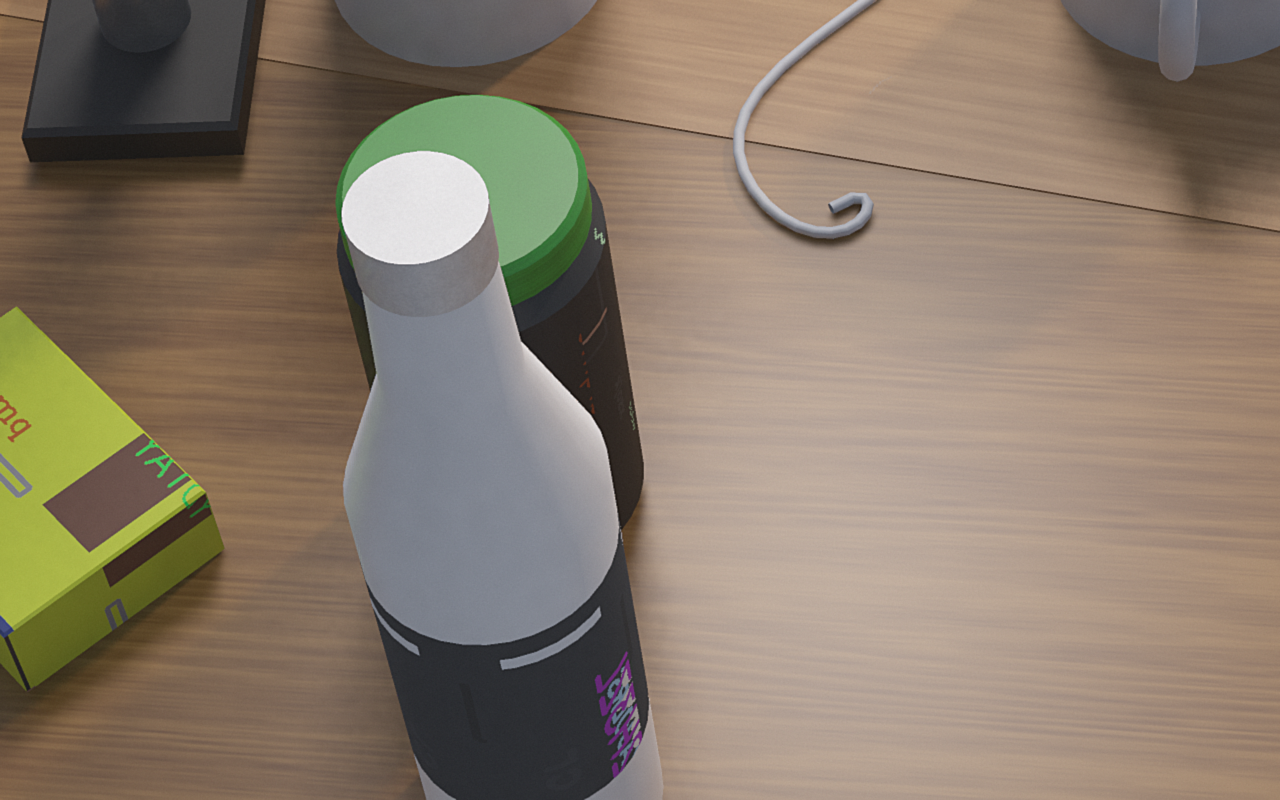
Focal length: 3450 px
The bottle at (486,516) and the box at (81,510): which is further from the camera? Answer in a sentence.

The farther one is the box.

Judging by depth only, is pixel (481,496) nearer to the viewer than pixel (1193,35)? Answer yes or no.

yes

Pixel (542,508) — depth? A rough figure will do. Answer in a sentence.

It's 30 inches away.

